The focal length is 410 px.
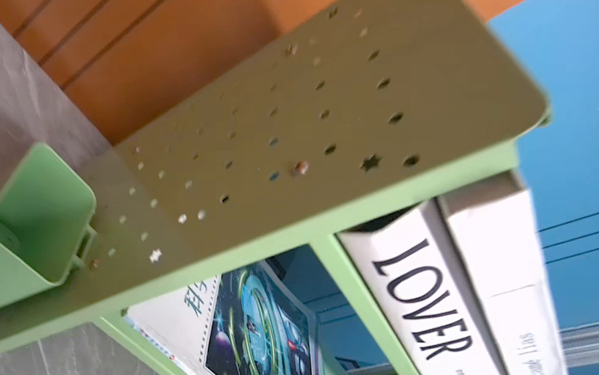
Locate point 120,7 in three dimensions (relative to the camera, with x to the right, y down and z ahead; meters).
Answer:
(-0.194, -0.183, 0.434)

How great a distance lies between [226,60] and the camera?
486 millimetres

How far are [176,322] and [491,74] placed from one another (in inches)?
9.23

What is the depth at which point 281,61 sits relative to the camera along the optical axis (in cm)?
31.0

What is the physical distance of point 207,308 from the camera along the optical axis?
0.34 meters

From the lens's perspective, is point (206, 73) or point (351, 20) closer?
point (351, 20)

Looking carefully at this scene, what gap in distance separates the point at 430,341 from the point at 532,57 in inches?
15.19

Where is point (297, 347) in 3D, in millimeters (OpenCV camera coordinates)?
(-4, 176, 481)

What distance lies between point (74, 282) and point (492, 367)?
10.06 inches

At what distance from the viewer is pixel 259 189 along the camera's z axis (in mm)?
219

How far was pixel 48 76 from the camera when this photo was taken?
17.51 inches

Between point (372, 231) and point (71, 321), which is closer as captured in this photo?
point (372, 231)

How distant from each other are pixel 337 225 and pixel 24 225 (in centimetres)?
26.4

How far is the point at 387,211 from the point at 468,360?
12.0 centimetres

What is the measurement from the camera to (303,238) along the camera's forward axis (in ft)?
0.62

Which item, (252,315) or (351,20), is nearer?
(351,20)

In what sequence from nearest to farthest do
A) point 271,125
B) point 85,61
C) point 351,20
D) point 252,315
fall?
point 271,125, point 351,20, point 252,315, point 85,61

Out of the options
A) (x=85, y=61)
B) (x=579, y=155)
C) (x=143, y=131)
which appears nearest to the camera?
(x=143, y=131)

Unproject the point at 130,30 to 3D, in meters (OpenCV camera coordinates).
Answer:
(-0.190, -0.165, 0.450)

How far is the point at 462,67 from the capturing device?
0.694 ft

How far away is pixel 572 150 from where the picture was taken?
0.61m

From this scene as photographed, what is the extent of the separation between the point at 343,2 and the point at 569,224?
51.8cm

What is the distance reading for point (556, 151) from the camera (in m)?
0.61
